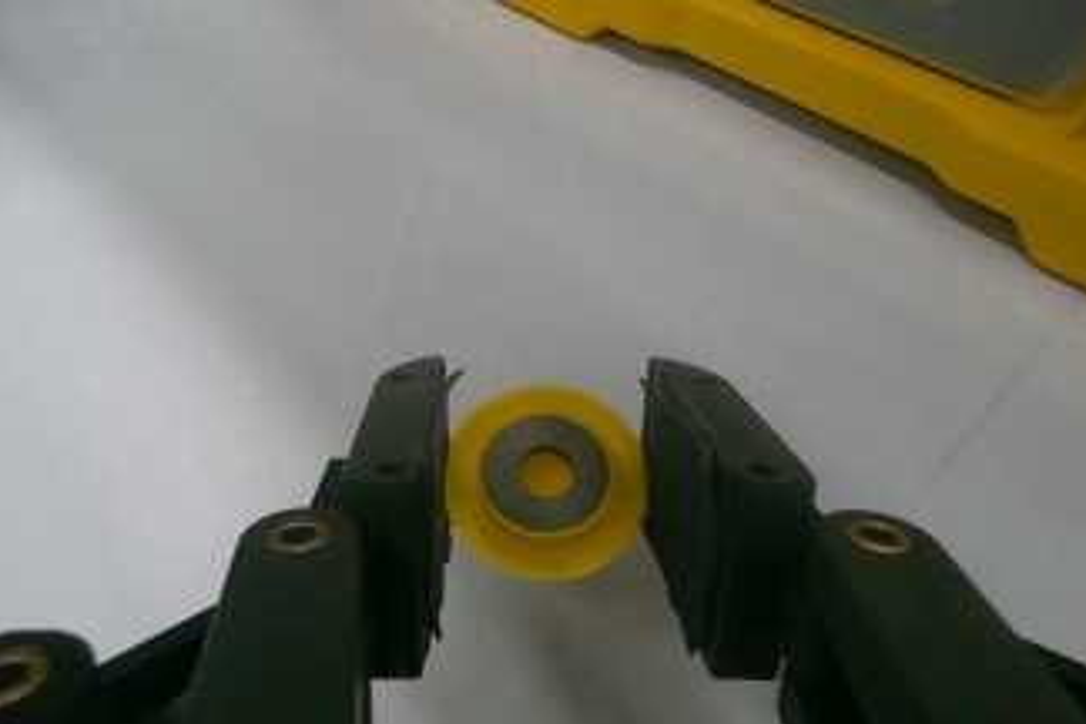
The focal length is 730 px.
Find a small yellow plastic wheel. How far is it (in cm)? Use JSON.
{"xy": [544, 487], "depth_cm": 8.9}
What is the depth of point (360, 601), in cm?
6.2
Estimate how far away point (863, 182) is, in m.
0.189
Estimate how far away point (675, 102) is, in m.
0.212
